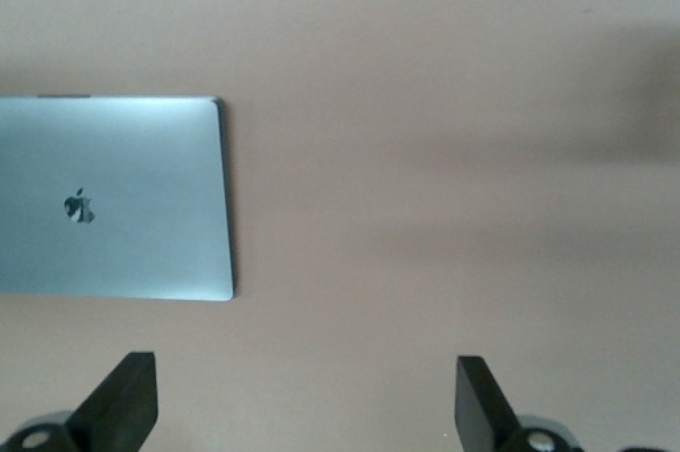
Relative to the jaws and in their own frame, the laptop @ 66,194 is 26.4 cm to the left, 0.5 cm up and 35.1 cm forward.
